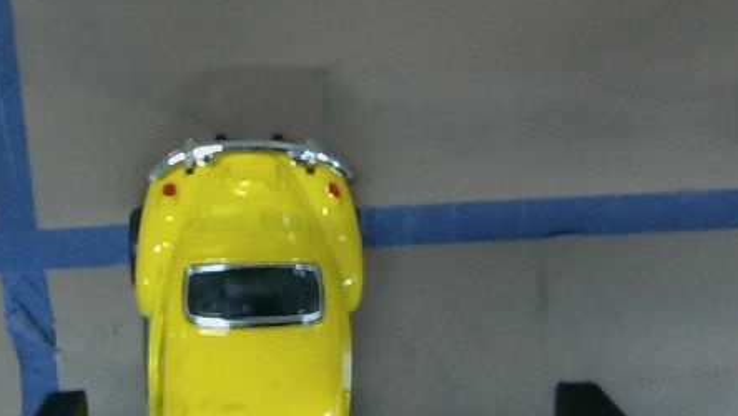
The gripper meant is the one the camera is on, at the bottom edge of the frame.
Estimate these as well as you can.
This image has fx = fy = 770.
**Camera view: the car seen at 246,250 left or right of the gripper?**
left

